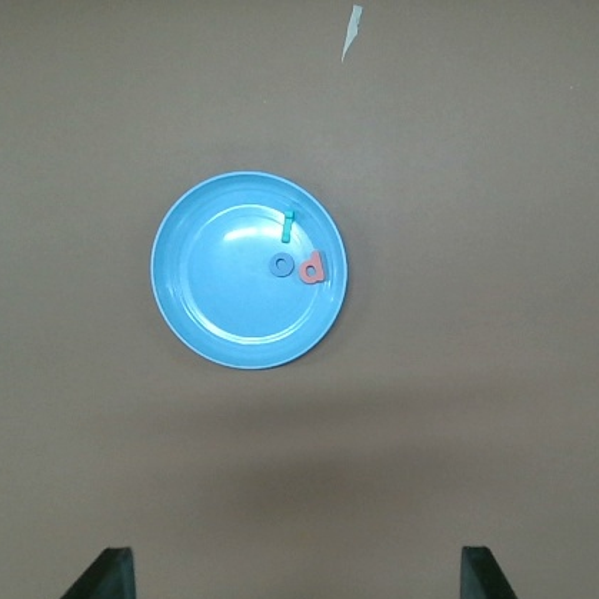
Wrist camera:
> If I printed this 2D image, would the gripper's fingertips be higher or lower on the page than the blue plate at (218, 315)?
lower
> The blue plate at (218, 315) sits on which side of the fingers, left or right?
left
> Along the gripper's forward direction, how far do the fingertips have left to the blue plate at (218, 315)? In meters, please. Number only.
0.425
